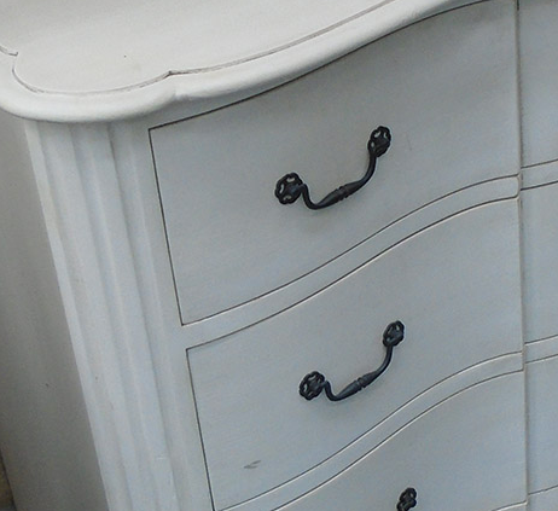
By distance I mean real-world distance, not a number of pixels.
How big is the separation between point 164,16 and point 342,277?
11.9 inches

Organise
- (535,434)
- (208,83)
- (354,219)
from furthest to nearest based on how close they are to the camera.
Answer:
(535,434), (354,219), (208,83)

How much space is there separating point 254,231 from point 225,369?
14 cm

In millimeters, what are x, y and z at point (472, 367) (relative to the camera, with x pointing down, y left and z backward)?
(126, -216, -1464)

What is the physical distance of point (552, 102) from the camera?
52.6 inches

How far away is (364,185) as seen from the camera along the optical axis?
124cm

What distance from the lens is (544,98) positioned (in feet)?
4.37

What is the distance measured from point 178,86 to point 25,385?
558mm

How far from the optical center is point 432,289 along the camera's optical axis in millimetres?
1377

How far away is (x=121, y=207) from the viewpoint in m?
1.13

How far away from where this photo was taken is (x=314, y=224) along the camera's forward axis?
1.22 m

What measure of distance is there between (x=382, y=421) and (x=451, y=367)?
11 cm

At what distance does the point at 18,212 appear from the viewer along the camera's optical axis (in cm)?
129

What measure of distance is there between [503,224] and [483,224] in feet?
0.08

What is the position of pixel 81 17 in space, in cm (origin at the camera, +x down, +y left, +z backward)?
(-21, 17, -118)

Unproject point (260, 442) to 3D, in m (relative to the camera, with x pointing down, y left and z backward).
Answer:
(0.18, 0.02, -1.29)

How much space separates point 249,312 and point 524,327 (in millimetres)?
404

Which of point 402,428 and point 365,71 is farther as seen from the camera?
point 402,428

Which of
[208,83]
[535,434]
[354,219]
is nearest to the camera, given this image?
[208,83]

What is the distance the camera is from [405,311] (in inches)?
53.5

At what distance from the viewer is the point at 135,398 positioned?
123cm

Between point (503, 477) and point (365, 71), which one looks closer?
point (365, 71)

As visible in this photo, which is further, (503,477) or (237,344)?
(503,477)
